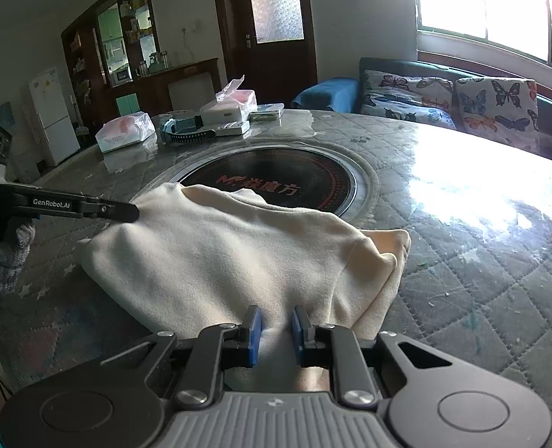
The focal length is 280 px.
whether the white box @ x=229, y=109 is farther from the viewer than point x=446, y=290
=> yes
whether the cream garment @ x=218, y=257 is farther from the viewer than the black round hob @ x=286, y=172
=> no
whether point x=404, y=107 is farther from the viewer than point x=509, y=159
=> yes
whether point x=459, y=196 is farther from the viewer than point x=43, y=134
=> no
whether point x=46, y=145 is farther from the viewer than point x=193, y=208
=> yes
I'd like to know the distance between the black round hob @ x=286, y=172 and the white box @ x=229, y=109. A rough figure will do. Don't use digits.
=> two hundred fifty-three millimetres
